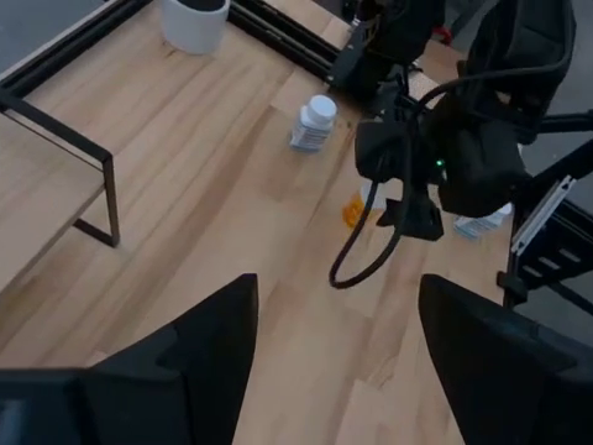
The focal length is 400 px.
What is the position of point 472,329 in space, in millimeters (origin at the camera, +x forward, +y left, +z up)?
(78, -35, -21)

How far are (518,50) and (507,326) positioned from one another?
326 millimetres

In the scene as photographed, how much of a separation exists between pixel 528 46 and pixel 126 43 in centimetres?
52.9

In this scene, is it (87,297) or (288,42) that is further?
(288,42)

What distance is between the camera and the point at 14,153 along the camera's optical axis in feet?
1.04

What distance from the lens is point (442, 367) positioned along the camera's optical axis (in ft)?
0.30

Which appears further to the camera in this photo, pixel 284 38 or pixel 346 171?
pixel 284 38

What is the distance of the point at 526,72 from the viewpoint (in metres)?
0.33

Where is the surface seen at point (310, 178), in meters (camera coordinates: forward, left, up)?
(0.600, -0.022, 0.066)

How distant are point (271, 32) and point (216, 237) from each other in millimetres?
399

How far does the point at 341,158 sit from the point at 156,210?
295 mm

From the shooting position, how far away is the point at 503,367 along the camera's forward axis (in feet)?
0.23

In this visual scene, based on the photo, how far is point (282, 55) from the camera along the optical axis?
697mm

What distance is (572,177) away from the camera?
0.65 metres

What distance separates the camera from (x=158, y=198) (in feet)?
1.65

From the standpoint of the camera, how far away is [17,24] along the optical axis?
149.7 cm

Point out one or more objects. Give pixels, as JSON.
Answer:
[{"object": "orange bottle", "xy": [355, 213]}]

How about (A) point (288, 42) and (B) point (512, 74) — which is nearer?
(B) point (512, 74)
